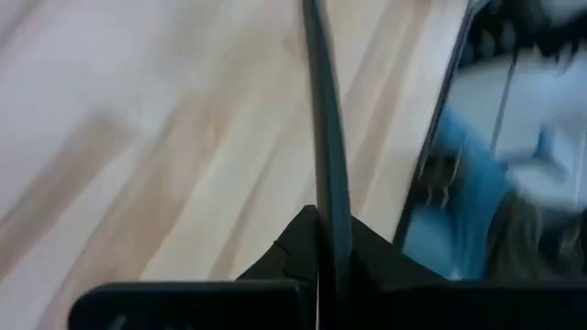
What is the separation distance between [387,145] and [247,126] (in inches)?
7.03

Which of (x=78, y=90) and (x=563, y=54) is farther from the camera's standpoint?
(x=563, y=54)

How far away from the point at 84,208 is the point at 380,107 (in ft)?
0.98

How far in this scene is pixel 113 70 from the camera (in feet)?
0.66

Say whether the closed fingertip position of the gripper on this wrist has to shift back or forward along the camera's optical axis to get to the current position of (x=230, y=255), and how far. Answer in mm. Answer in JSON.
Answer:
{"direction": "forward", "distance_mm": 131}

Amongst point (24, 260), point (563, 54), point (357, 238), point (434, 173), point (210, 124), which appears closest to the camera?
point (357, 238)

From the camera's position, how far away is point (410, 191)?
369mm

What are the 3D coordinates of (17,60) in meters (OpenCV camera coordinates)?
(-0.165, -0.064, 0.175)

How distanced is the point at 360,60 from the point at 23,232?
325mm

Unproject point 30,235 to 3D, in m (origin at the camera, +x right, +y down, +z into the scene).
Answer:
(-0.157, 0.040, 0.174)

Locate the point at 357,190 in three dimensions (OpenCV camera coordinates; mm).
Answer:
(66, 24, 321)

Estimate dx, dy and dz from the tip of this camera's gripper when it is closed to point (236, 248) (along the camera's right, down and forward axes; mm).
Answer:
(-59, 47, 134)

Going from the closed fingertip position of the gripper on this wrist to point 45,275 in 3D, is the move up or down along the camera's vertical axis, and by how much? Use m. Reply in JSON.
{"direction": "down", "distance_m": 0.046}

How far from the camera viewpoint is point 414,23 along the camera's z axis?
393 mm

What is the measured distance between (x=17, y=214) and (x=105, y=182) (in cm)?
4.6

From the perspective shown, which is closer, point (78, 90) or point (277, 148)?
point (78, 90)

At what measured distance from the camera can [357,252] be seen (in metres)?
0.07

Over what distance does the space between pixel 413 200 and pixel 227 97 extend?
25.6 centimetres

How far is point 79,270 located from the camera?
186 millimetres

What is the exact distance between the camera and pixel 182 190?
223mm

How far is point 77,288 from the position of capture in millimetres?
185

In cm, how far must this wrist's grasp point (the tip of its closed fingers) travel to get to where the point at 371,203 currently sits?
23.5

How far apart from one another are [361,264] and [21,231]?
205mm

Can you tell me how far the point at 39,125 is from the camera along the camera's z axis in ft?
0.59

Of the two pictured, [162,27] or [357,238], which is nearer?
[357,238]

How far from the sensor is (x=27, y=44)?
0.18 m

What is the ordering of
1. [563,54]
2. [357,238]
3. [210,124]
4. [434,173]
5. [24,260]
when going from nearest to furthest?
[357,238]
[24,260]
[210,124]
[434,173]
[563,54]
